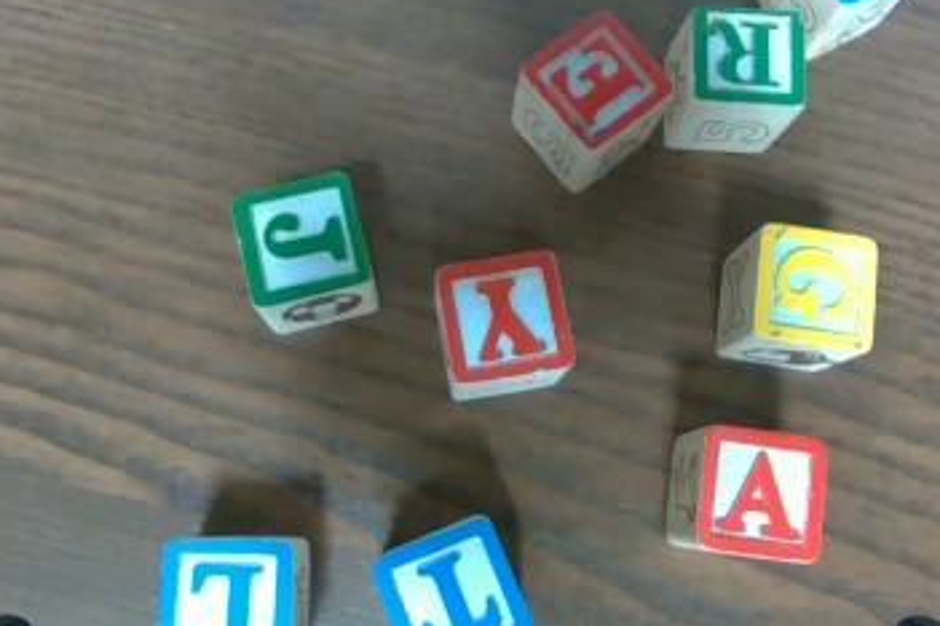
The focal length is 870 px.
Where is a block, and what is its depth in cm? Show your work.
Location: (456, 605)
Endpoints: (393, 623), (512, 574)
Size in pixels = sqrt((512 - 393)^2 + (623 - 574)^2) = 129 px
Physical size: about 3.0 cm
Distance = focal length * physical size / size in pixels = 870 * 3.0 / 129 = 20.2 cm
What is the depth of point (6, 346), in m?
0.239
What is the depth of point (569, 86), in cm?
22.4
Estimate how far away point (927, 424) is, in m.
0.242
